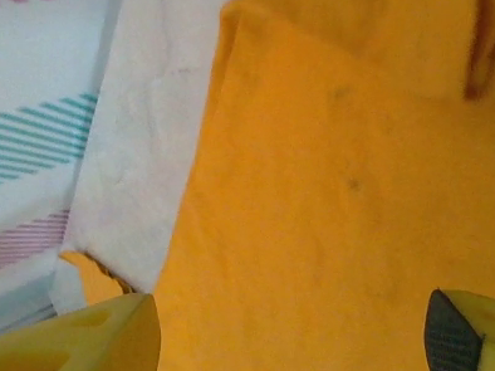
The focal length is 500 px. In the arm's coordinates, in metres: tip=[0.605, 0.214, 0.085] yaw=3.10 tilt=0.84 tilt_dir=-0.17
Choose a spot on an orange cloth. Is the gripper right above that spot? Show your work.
Orange cloth: pixel (450, 103)
Where the gripper would land: (465, 205)
Gap right in the image ~ -0.007 m
Gap up in the image ~ 0.027 m
Image right, in the arm's axes = (cos(yaw), sin(yaw)) = (cos(3.10), sin(3.10)) = (-0.999, 0.042)
Image up, in the arm's axes = (-sin(yaw), cos(yaw)) = (-0.042, -0.999)
Move = gap right * image right + gap up * image up = -0.007 * (-0.999, 0.042) + 0.027 * (-0.042, -0.999) = (0.006, -0.027) m
New position = tip + move = (0.605, 0.214) + (0.006, -0.027) = (0.611, 0.187) m
Distance to move = sqrt(0.006**2 + (-0.027)**2) = 0.028 m
Lined up (within 0.02 m)? 0.028 >= 0.02, so no
